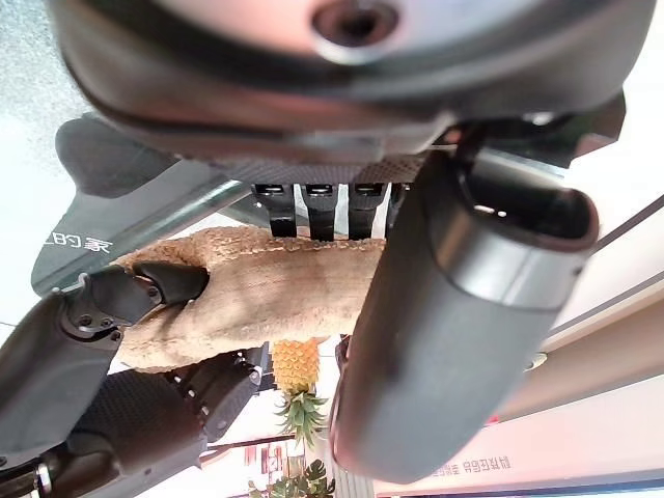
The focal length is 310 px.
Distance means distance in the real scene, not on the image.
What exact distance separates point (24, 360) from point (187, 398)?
9.4 cm

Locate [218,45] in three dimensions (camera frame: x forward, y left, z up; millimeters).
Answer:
(48, 19, 33)

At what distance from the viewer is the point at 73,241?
0.411 metres

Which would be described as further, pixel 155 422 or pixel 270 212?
pixel 155 422

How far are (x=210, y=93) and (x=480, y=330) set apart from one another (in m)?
0.067

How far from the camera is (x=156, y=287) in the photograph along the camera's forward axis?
16.0 centimetres

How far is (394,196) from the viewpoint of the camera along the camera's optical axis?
0.412 ft

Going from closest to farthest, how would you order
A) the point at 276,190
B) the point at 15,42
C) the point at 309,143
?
the point at 309,143
the point at 276,190
the point at 15,42

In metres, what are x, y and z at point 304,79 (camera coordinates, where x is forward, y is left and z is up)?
(0.050, 0.007, 0.029)

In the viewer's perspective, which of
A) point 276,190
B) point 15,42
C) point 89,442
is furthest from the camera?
point 15,42

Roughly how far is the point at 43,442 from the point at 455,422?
172 millimetres

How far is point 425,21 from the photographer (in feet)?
0.143

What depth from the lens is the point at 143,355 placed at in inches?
6.74

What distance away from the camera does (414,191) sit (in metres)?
0.067

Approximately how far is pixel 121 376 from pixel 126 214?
0.275 metres

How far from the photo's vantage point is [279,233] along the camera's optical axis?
174 mm

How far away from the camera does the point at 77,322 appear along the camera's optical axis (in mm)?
138

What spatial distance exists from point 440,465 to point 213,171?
14.60 inches

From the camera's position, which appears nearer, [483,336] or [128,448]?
[483,336]

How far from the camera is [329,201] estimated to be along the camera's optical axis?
127 mm

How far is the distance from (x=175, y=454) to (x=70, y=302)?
4.30 inches

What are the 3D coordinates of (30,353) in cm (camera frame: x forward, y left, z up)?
(13.2, 13.2, -3.7)

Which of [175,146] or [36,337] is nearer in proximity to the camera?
[175,146]
